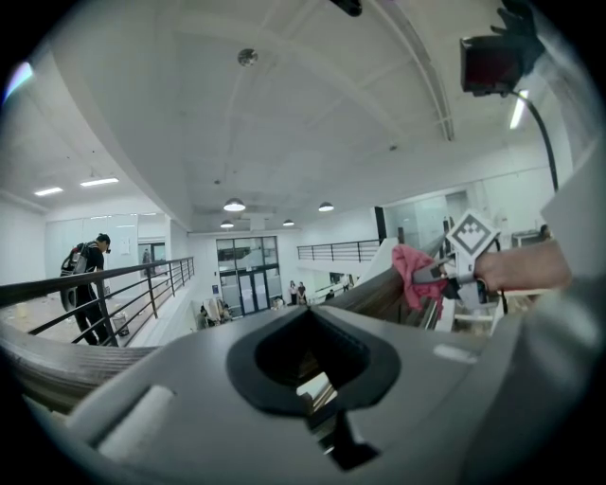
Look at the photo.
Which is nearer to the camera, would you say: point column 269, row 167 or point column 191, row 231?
Point column 269, row 167.
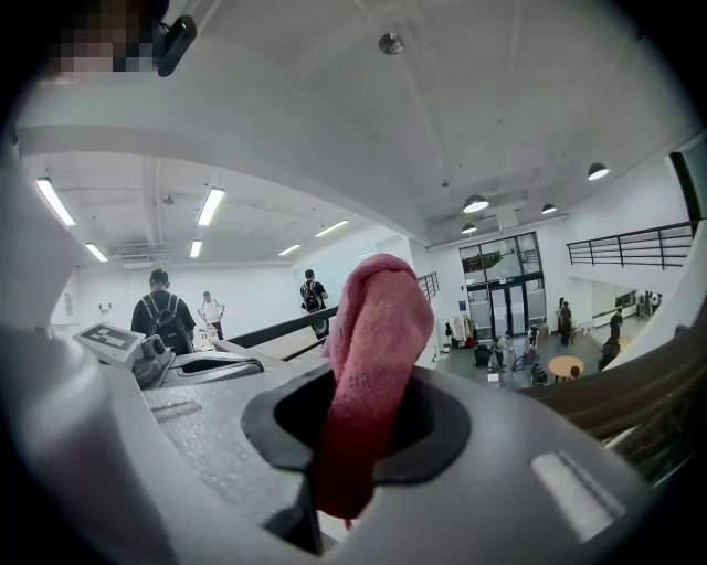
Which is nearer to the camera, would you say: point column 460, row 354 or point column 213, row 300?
Point column 213, row 300.
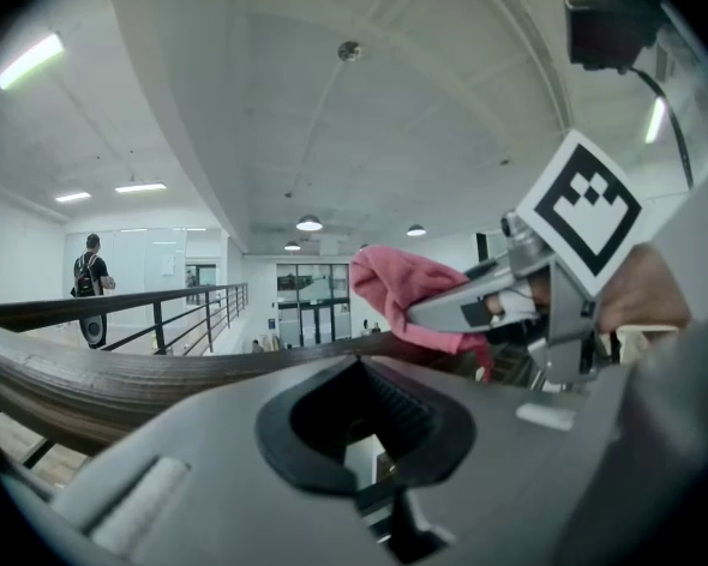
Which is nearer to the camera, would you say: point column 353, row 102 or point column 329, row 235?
Point column 353, row 102.
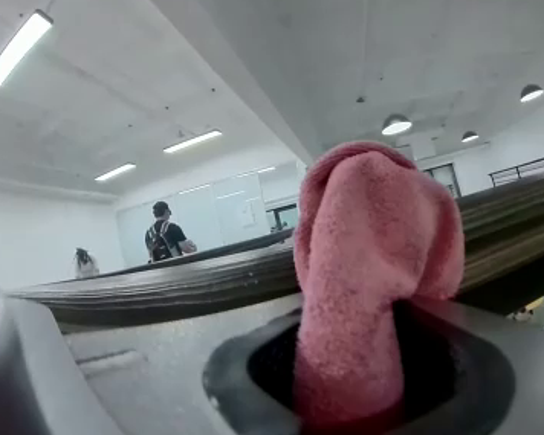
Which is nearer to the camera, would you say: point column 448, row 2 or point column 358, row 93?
Point column 448, row 2.
